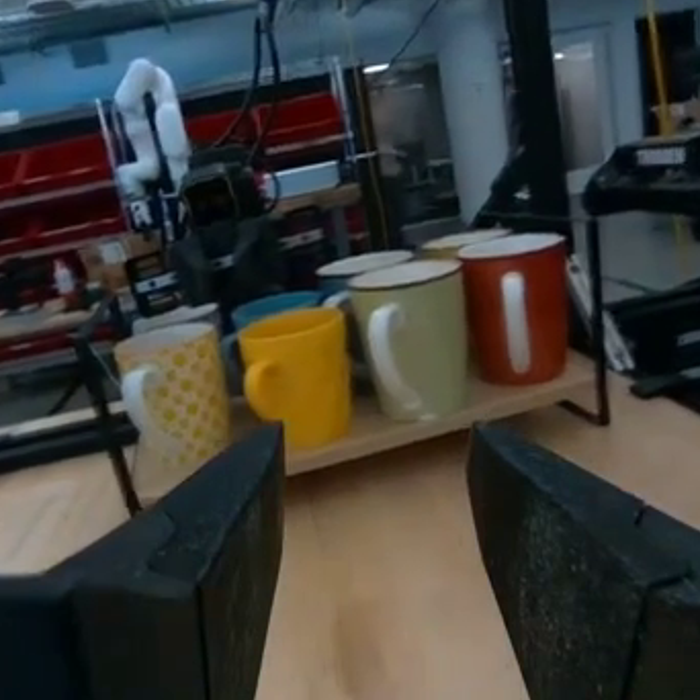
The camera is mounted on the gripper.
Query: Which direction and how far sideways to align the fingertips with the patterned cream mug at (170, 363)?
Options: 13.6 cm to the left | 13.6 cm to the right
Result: 13.6 cm to the left
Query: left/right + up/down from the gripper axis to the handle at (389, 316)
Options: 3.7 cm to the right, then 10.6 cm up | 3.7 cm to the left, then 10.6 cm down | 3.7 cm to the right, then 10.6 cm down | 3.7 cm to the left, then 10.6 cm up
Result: 3.7 cm to the right, then 10.6 cm down
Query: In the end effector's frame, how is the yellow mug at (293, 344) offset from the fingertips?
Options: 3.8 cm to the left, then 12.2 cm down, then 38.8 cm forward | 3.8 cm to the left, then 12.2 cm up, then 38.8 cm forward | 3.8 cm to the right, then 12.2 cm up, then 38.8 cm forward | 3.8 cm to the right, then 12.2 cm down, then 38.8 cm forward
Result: 3.8 cm to the left, then 12.2 cm down, then 38.8 cm forward
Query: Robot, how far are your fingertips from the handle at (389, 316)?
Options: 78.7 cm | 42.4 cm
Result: 42.4 cm
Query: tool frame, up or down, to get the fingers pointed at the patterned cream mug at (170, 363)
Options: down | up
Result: down
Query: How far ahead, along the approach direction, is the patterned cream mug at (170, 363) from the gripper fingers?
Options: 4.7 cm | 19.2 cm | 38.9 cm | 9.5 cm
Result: 38.9 cm
